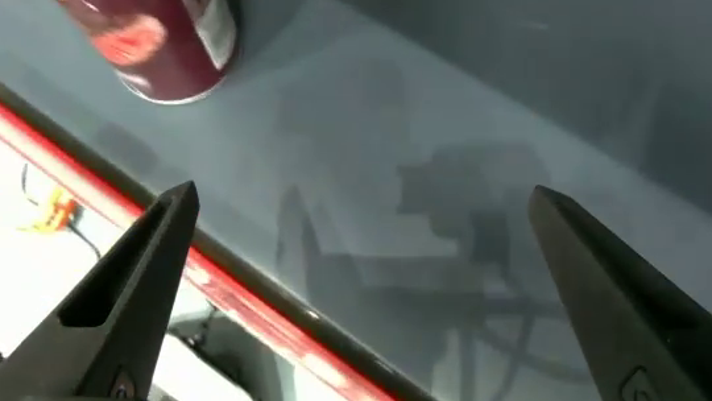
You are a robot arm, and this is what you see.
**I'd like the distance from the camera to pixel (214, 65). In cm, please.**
Approximately 22cm

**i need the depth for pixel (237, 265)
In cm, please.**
Approximately 21cm

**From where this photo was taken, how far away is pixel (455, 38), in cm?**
Approximately 25cm

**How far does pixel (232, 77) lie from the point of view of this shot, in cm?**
Approximately 24cm

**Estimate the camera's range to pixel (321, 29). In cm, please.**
Approximately 25cm

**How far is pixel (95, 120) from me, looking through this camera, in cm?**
Approximately 23cm

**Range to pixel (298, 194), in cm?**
Approximately 22cm

